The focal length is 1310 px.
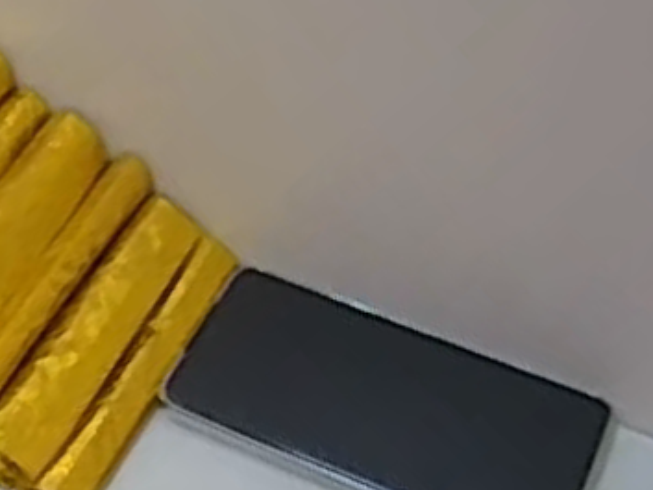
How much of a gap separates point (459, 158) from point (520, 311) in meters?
0.066

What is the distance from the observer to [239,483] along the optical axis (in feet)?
1.595

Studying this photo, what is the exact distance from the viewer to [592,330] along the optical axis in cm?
50.0

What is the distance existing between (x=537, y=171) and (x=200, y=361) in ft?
0.538

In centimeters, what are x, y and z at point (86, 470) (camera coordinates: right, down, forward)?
(-8.9, 8.3, 47.7)

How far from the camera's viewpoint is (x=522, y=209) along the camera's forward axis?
19.28 inches

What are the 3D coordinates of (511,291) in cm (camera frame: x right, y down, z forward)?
(7.1, 1.8, 51.1)

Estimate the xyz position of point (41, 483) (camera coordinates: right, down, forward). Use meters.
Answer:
(-0.104, 0.087, 0.470)

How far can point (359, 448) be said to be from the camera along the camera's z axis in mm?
539

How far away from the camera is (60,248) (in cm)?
50.0

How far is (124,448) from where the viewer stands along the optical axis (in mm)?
493

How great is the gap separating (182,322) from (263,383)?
0.145 feet

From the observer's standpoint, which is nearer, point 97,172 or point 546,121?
point 546,121

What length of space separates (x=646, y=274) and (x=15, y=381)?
0.231m

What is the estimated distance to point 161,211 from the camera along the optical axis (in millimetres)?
536

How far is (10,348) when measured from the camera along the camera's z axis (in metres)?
0.474

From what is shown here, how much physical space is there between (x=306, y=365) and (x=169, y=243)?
0.248 ft

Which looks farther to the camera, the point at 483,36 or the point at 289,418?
the point at 289,418

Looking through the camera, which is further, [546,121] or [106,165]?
[106,165]

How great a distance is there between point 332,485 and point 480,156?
13.4cm

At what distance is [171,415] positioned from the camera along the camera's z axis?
0.493 meters
